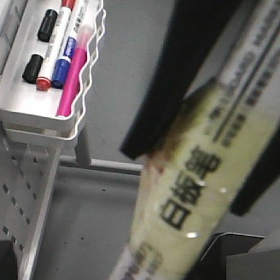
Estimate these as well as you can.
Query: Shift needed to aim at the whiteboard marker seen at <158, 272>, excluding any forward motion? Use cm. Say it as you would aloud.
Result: right by two centimetres, up by zero centimetres
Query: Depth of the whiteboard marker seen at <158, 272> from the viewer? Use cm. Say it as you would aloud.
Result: twelve centimetres
